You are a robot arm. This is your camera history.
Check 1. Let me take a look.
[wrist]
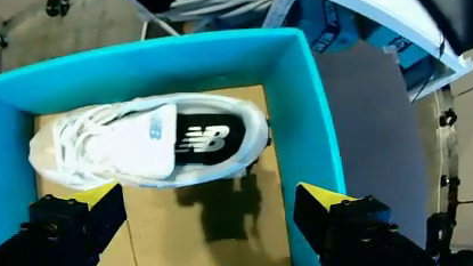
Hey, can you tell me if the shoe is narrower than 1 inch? No.
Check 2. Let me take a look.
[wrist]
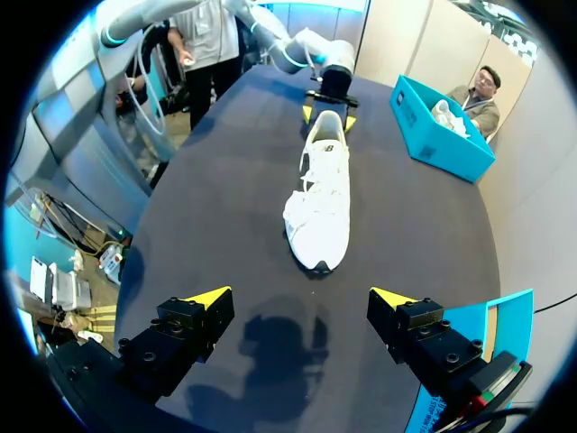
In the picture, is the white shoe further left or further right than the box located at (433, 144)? left
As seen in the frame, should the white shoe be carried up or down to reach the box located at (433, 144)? up
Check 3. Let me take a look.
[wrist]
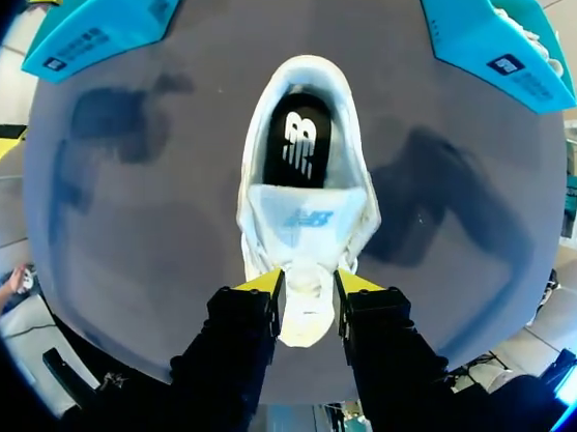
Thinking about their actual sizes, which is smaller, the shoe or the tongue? tongue
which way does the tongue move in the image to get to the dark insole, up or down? up
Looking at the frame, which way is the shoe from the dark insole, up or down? down
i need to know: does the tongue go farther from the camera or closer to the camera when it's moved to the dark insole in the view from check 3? farther
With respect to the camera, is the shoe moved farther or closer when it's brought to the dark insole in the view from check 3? farther
